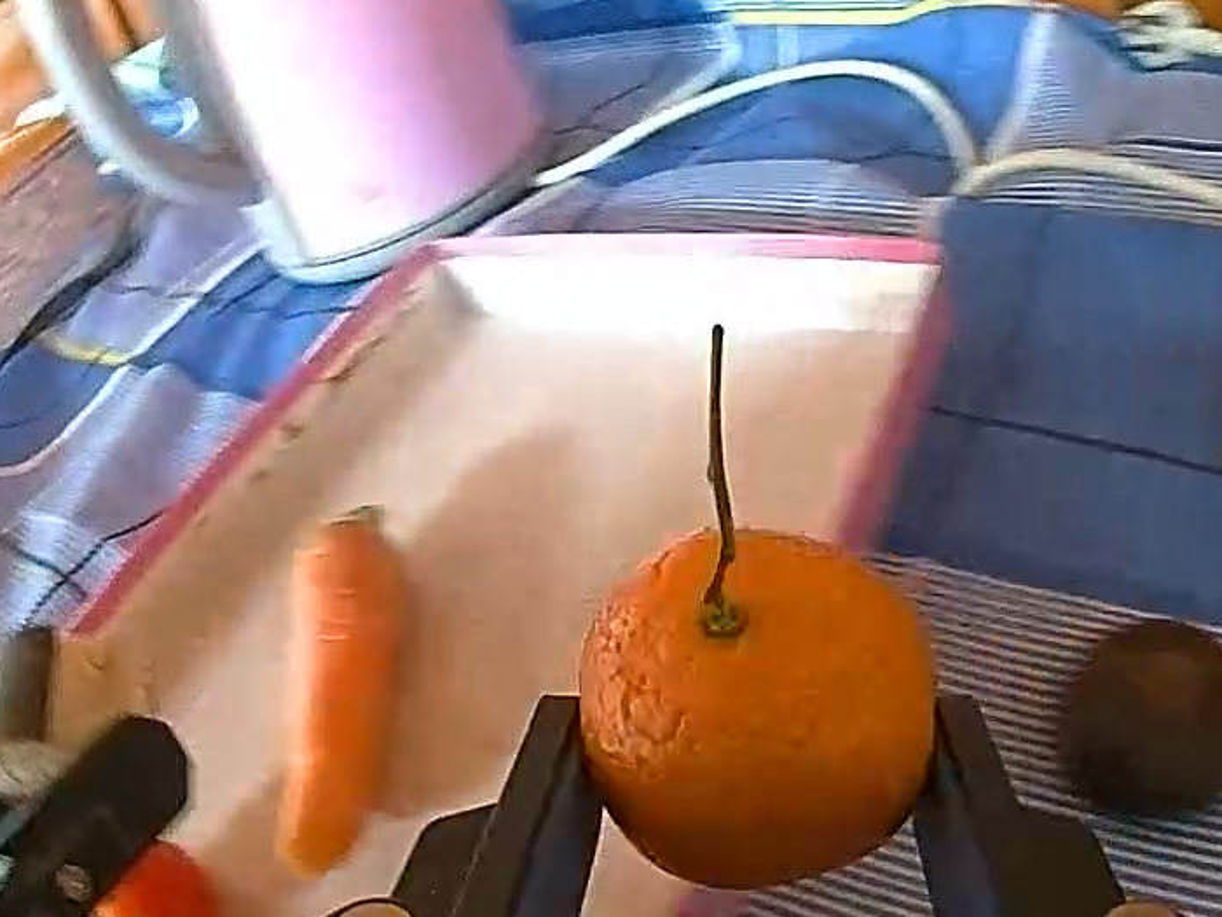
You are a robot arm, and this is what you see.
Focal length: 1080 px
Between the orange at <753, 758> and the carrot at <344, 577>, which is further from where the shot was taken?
The more distant is the carrot.
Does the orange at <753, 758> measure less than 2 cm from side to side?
No.
